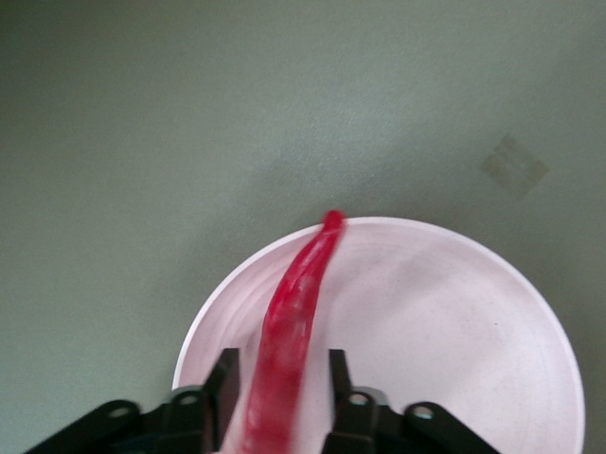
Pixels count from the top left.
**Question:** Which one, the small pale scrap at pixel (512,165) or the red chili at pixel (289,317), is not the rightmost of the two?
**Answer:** the red chili

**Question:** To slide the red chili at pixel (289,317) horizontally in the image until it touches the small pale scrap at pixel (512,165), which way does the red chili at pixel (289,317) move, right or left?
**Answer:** right

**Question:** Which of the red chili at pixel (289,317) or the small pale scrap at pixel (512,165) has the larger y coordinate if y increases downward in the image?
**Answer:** the red chili

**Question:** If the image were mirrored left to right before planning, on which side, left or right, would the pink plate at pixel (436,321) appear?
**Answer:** left

